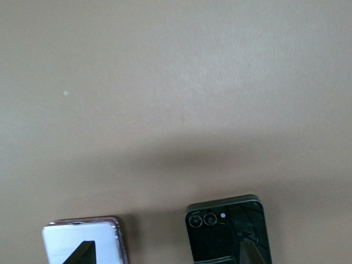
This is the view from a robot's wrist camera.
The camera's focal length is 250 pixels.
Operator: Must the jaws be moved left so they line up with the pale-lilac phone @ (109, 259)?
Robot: yes
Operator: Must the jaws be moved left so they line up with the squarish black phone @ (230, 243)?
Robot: no
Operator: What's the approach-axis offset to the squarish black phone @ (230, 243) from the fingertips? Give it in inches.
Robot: 2.1
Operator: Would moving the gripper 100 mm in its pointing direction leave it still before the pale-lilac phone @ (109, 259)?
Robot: no
